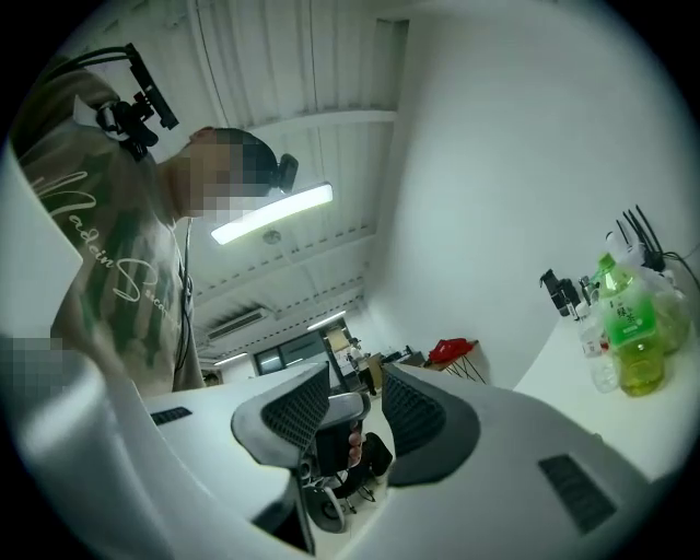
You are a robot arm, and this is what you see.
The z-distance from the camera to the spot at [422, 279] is 1.96 m.
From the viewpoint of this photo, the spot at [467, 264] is 1.24 m away.
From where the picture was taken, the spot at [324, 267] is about 3.12 m away.
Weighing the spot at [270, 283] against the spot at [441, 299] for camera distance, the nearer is the spot at [441, 299].
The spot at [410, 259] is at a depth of 2.05 m.
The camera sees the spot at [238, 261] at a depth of 2.08 m.
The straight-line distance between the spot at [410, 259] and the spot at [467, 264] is 0.86 m.
